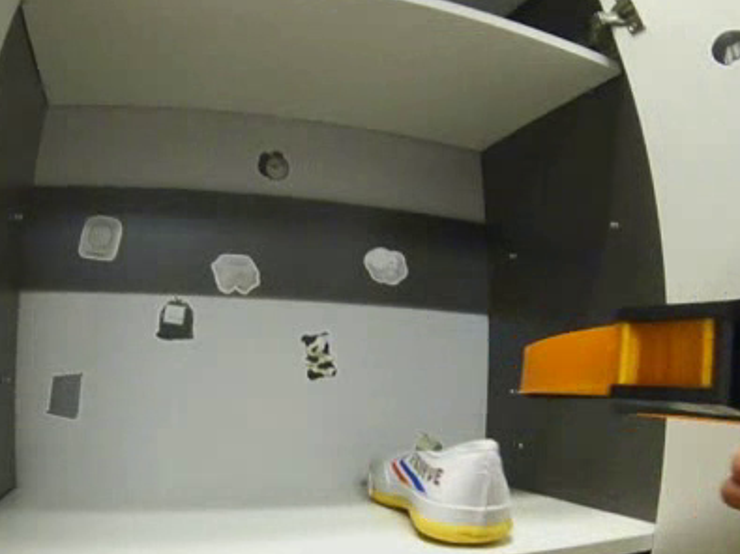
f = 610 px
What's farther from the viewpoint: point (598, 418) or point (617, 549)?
Point (598, 418).

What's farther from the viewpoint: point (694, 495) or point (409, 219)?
Point (409, 219).

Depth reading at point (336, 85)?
Approximately 55.8 cm.

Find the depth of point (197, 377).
Approximately 53.6 cm.

